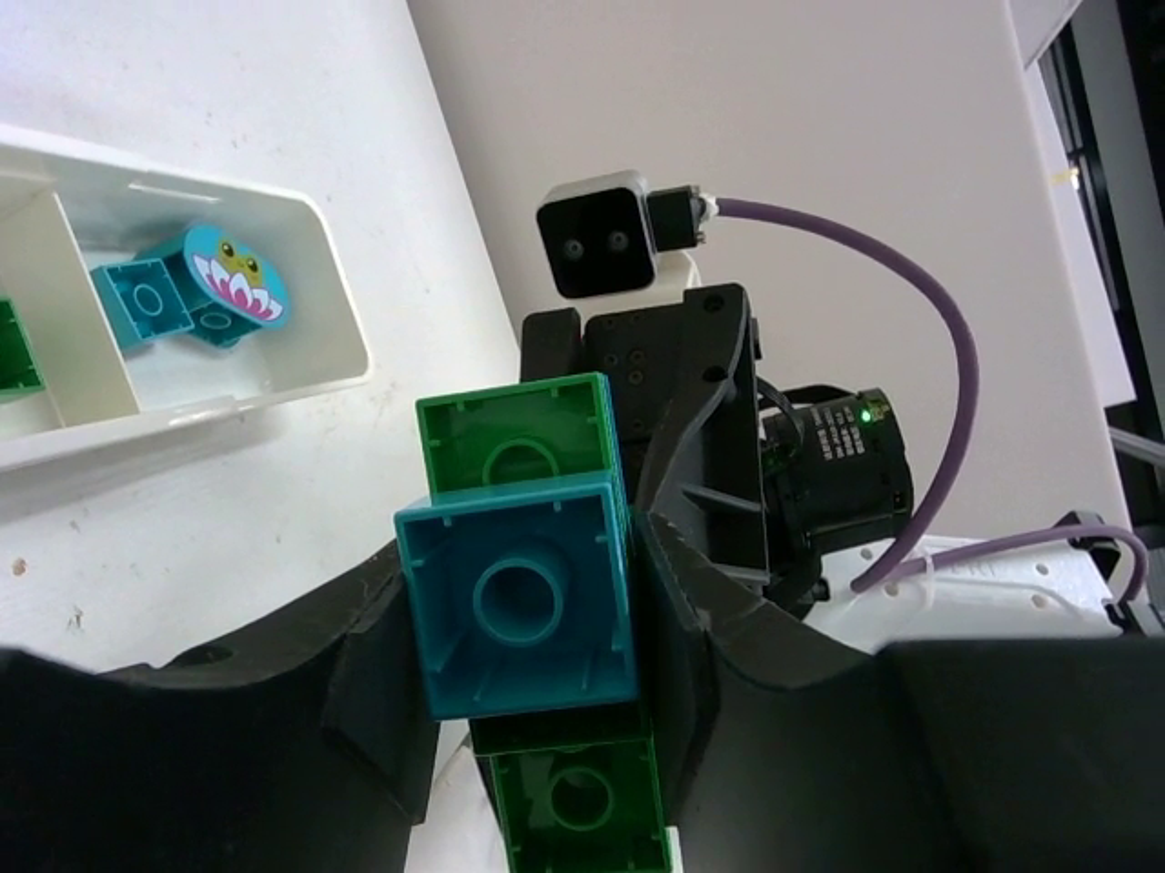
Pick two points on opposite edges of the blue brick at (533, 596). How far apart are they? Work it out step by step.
Physical span ≈ 3.2 cm
Edges: (415, 612), (627, 584)
Span in pixels = √((627 - 415)² + (612 - 584)²) = 214 px
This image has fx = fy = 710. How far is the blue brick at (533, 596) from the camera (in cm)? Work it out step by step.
Distance = focal length × physical span / span in pixels = 710 × 3.2 / 214 = 10.6 cm
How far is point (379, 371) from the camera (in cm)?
48.8
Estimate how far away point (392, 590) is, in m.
0.100
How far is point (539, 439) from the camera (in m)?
0.122
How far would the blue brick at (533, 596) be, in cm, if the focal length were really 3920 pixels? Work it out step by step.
Distance = focal length × physical span / span in pixels = 3920 × 3.2 / 214 = 58.6 cm
